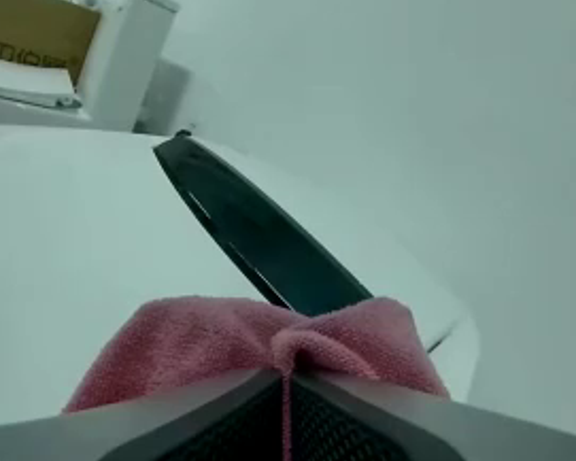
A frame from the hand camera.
Q: Quick one: point [362, 370] nearer the lens than point [494, 391]? Write 1 for yes and 0 for no.
A: 1
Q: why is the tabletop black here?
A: The tabletop isn't black, it's white.
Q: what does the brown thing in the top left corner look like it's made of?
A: cardboard
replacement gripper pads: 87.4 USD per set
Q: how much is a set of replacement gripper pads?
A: A set costs 87.4 USD.
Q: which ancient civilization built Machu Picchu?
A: The Inca built Machu Picchu.
Q: How far does the spot @ [13, 228] lie from the point of view of this shot? I need it in m.
A: 0.144 m
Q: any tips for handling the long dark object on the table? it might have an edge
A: keep clear of its edges
Q: What's the z-distance of the cloth @ [245, 347] from the camera? I need it in m.
A: 0.115 m
